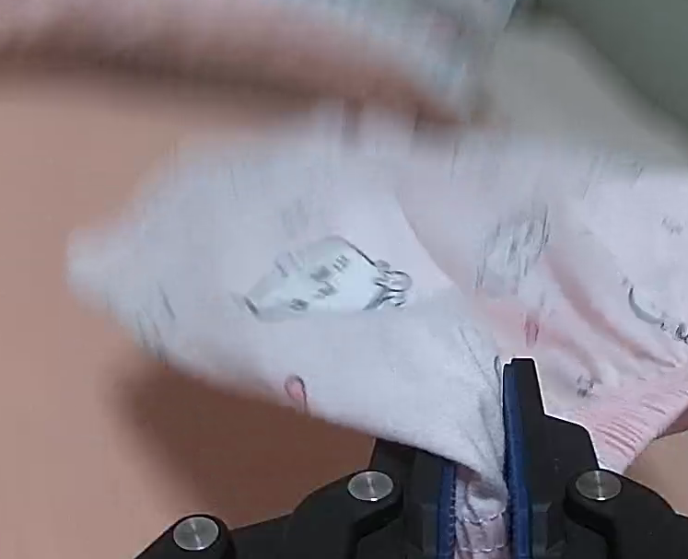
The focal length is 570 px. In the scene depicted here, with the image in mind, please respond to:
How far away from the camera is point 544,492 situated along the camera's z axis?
0.079 m

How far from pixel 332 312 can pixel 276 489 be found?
24.4 centimetres

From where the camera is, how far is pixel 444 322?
0.123 m

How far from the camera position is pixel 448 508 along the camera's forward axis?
82 millimetres

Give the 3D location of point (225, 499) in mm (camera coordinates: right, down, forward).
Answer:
(-78, 133, 324)

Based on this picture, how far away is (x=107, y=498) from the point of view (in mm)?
308

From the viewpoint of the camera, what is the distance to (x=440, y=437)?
0.095 m

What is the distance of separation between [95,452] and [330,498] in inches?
11.69

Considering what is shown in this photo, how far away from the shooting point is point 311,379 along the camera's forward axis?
0.114 meters

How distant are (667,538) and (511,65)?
82.1 cm

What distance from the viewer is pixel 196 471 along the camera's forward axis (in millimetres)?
332

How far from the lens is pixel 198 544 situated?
0.074m

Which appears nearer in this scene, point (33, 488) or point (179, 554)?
point (179, 554)

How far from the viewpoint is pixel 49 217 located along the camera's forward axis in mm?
406

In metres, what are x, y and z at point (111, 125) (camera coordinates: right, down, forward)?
(-0.219, -0.131, 0.476)

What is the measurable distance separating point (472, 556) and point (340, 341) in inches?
2.03

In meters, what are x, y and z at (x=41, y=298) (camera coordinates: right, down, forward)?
(-0.222, 0.019, 0.369)

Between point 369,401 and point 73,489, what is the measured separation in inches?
11.30

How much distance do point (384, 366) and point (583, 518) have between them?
5.1 centimetres
